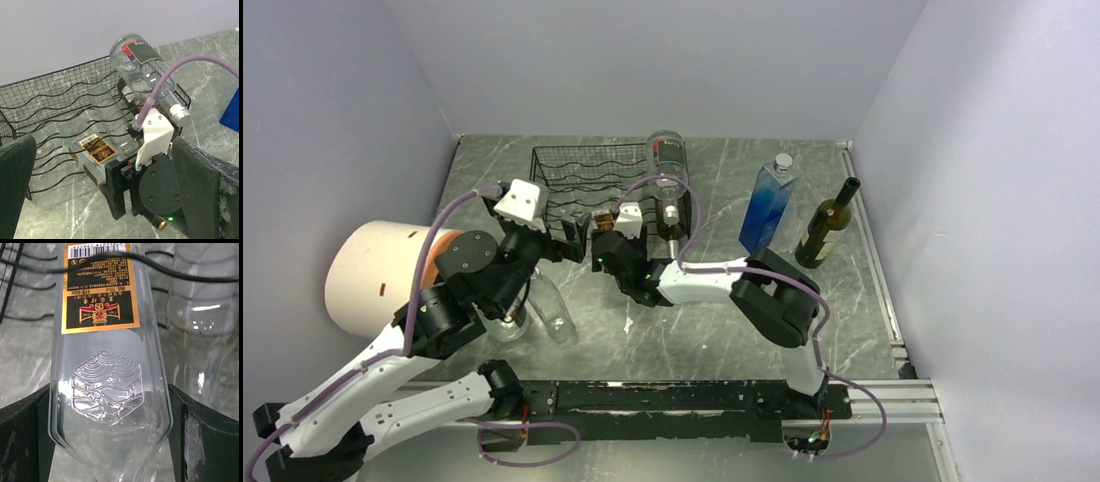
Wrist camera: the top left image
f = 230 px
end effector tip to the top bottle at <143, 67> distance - 12.8 inches
